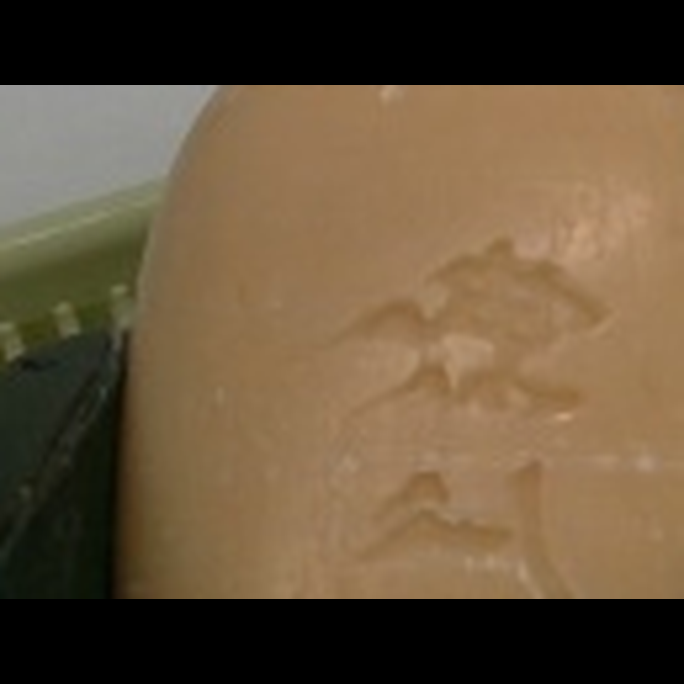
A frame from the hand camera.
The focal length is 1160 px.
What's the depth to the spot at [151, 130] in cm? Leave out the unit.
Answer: 22.3
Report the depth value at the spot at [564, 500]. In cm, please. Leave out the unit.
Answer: 7.5
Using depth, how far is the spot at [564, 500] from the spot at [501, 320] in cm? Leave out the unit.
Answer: 1.3
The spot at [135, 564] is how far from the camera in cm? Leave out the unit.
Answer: 8.2
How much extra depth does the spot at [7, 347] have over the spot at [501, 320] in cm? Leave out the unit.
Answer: 9.5
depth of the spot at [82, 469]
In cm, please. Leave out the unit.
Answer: 8.0
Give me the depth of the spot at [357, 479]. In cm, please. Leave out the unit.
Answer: 7.6
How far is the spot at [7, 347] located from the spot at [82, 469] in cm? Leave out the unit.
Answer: 10.0
